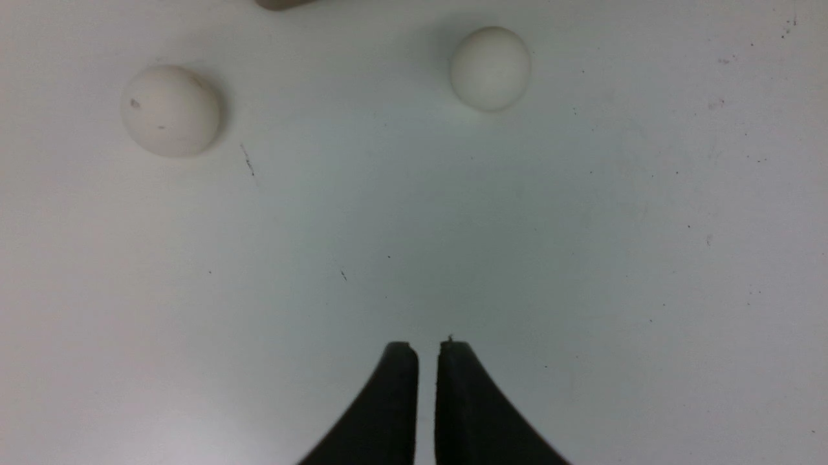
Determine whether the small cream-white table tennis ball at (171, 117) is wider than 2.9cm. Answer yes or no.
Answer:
Yes.
